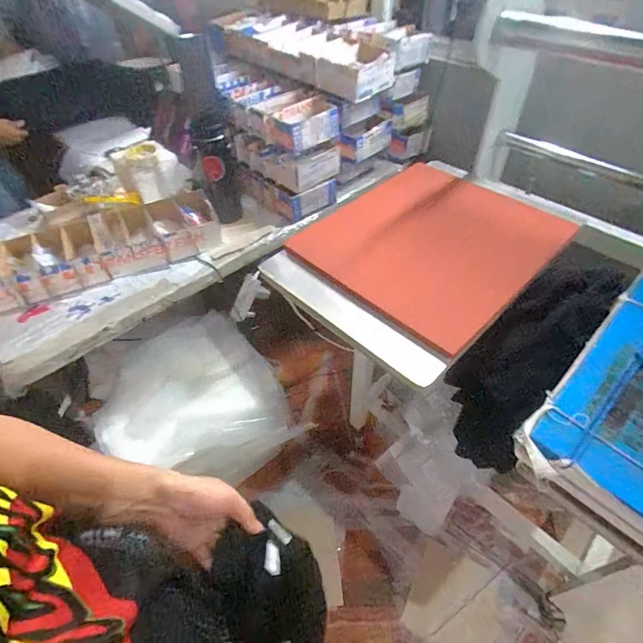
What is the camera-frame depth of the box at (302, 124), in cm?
102.5
